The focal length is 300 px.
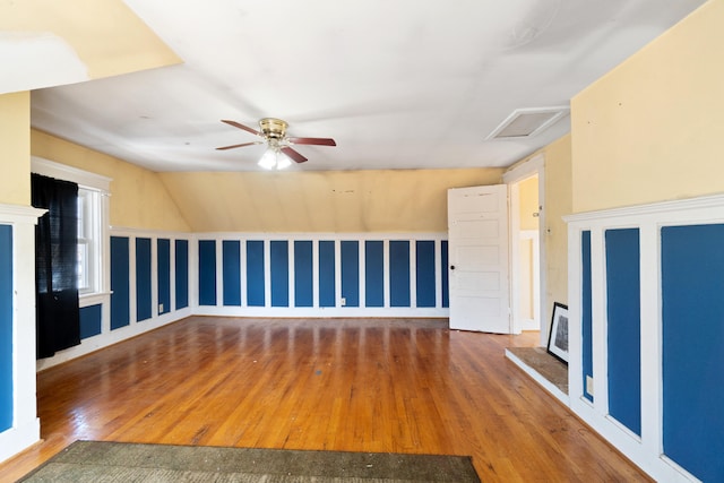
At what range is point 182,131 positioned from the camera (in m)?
2.91

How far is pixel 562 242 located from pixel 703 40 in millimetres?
1962

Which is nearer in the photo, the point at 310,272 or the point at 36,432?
the point at 36,432

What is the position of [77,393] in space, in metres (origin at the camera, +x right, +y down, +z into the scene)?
(-2.46, 1.31, 2.62)

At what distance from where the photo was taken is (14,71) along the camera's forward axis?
1481 millimetres

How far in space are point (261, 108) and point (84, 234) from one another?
3.01 meters

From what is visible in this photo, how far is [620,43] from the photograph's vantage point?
1.66m

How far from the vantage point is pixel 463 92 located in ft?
7.15

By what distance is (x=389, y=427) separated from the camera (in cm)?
212

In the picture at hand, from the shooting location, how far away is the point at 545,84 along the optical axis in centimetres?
208

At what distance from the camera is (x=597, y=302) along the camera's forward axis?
6.58ft

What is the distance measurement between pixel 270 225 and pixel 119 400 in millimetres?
3263

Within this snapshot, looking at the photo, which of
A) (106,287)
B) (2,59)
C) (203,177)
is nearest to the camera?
(2,59)

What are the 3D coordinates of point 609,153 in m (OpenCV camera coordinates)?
(1.56, -0.56, 1.92)

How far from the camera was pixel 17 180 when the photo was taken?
189cm

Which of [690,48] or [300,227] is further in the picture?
[300,227]

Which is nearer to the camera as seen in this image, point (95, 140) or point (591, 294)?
point (591, 294)

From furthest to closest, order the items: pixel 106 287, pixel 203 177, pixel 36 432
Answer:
pixel 203 177
pixel 106 287
pixel 36 432

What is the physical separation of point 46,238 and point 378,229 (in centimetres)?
411

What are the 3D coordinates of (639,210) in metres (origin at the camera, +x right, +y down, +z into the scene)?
(1.54, -0.17, 1.68)

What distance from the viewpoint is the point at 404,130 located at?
2.92m

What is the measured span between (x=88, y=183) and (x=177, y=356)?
87.3 inches

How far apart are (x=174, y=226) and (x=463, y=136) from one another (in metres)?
4.64
